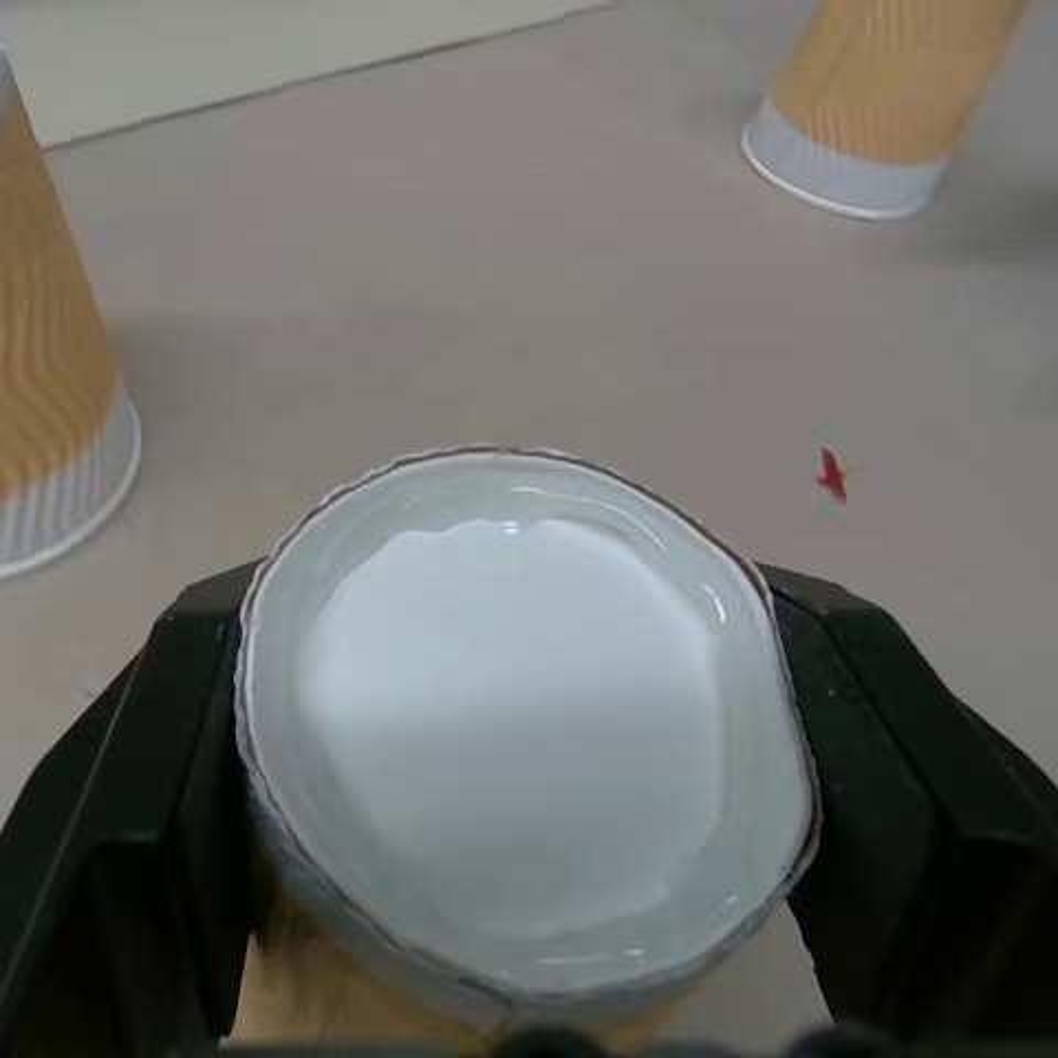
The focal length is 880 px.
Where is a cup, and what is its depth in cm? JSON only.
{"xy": [856, 133], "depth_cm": 28.6}
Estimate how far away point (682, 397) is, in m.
0.227
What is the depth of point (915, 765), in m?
0.061
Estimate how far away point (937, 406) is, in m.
0.238
